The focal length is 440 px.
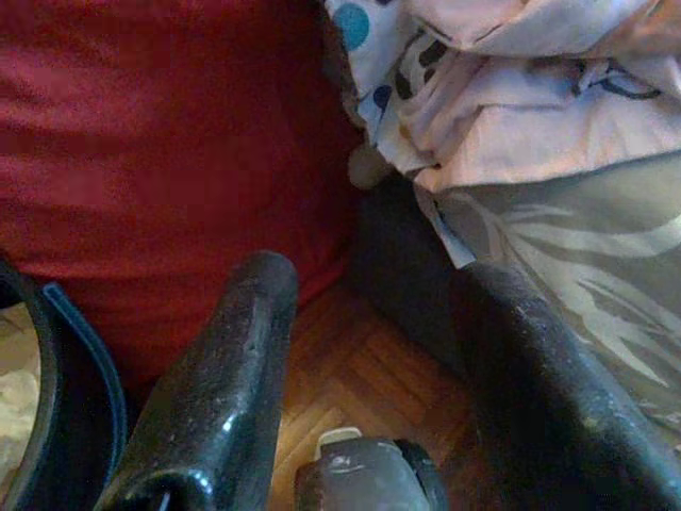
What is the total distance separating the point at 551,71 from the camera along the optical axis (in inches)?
9.51

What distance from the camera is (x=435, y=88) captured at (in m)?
0.266

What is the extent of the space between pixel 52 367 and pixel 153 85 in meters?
0.206

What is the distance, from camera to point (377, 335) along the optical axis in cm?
61.8

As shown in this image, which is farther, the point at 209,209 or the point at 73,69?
the point at 209,209

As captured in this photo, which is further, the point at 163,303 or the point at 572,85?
the point at 163,303

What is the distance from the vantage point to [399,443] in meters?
0.260

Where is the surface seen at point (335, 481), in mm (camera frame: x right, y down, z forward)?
(-2, 113, 215)

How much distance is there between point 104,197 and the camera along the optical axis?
0.324 metres

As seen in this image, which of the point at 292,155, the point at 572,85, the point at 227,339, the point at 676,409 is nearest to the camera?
the point at 227,339

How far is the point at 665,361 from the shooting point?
302 millimetres

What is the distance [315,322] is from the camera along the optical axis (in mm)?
622

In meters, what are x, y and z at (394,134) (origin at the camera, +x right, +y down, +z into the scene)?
(0.043, -0.096, 0.337)

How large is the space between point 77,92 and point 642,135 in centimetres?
33.5

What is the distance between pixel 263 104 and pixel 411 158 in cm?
13.9

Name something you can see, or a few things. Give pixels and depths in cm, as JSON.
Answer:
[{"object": "dark round bin", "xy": [64, 362], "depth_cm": 31.1}, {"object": "wooden floor", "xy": [351, 374], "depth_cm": 58.9}, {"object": "red cover", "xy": [161, 138], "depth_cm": 31.9}]

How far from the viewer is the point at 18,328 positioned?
1.319 ft

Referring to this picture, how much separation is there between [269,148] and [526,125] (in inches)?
9.36
